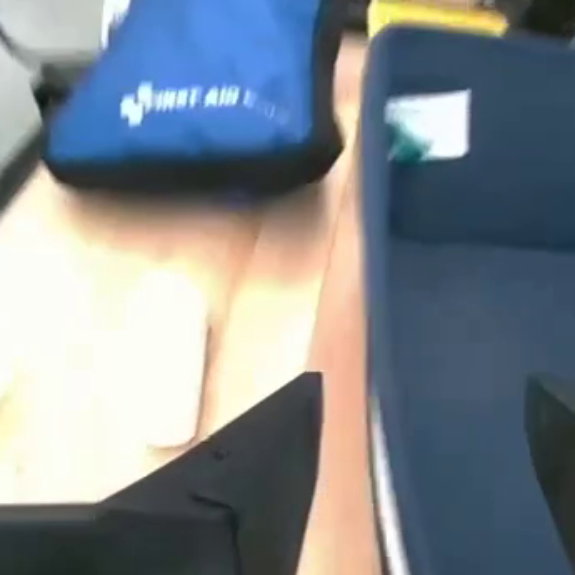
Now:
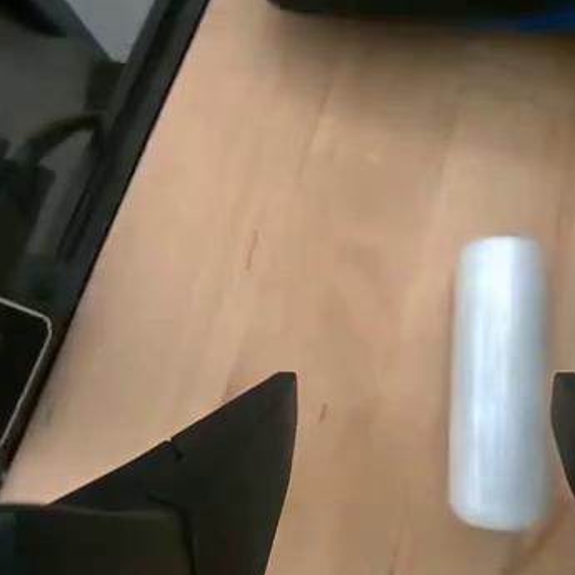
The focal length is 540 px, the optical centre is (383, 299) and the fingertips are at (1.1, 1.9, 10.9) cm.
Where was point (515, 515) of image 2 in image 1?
[183, 439]
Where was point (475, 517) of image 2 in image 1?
[159, 443]
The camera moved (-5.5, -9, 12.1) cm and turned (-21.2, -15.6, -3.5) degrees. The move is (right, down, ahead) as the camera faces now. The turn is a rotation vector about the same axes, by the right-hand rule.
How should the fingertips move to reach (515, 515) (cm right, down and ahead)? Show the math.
Same point in image 1: (183, 439)
Lens distortion: small
With the camera's turn undone = (183, 439) rotated by (21.2, 15.6, 3.5) degrees = (341, 226)
Disparity in y = 226 - 515 = -289 px
Pixels from centre = 226 - 299 = -73 px
Depth = (focal length · move down - pixels from centre · move ahead) / disparity = (540 · (-9) - (-73) · 12.1) / (-289) = (-4860 - (-883.3)) / (-289) = -3976.7 / (-289) = 13.8 cm
Right of the camera = (x - centre x) · depth / focal length = (515 - 383) · 13.8 / 540 = 3.4 cm
Down from the camera = (y - centre y) · depth / focal length = (515 - 299) · 13.8 / 540 = 5.5 cm
From the fingertips = (right, down, depth) - fingertips = (3.4, 5.5, 13.8) - (1.1, 1.9, 10.9) = (2.3, 3.6, 2.9) cm
If I closed now, would that point be between the fingertips? no
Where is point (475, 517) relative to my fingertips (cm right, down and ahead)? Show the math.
Same point in image 1: (159, 443)
Lens distortion: small
With the camera's turn undone = (159, 443) rotated by (21.2, 15.6, 3.5) degrees = (320, 227)
Disparity in y = 227 - 517 = -290 px
Pixels from centre = 227 - 299 = -72 px
Depth = (focal length · move down - pixels from centre · move ahead) / disparity = (540 · (-9) - (-72) · 12.1) / (-290) = (-4860 - (-871.2)) / (-290) = -3988.8 / (-290) = 13.8 cm
Right of the camera = (x - centre x) · depth / focal length = (475 - 383) · 13.8 / 540 = 2.4 cm
Down from the camera = (y - centre y) · depth / focal length = (517 - 299) · 13.8 / 540 = 5.6 cm
From the fingertips = (right, down, depth) - fingertips = (2.4, 5.6, 13.8) - (1.1, 1.9, 10.9) = (1.3, 3.7, 2.9) cm
If I closed now, would that point be between the fingertips? no
